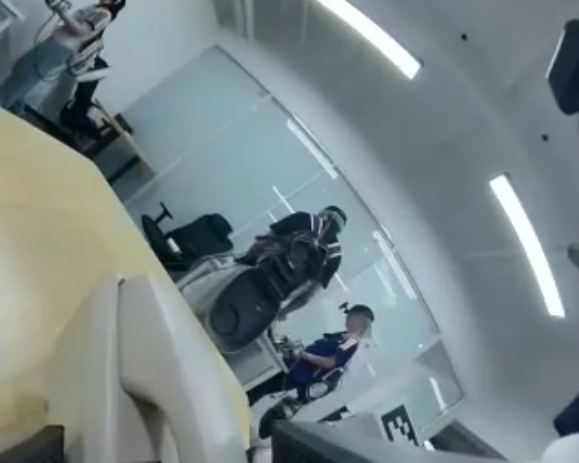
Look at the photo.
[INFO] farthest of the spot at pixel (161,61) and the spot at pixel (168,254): spot at pixel (161,61)
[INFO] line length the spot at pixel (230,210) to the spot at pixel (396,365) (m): 2.6
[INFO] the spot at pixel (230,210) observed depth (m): 3.1
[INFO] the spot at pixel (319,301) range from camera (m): 3.1
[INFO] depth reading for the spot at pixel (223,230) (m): 2.9
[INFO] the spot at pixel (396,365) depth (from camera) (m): 3.1
